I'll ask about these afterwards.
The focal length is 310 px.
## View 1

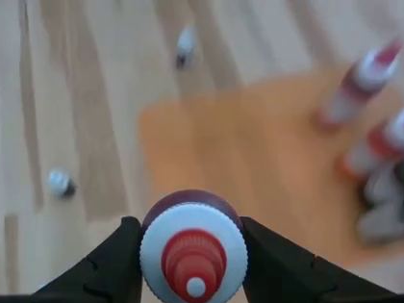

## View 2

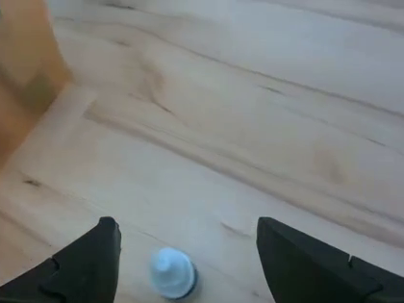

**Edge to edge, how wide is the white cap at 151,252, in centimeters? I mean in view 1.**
2.8 centimeters

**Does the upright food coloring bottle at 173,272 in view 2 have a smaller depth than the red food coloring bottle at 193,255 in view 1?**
nope

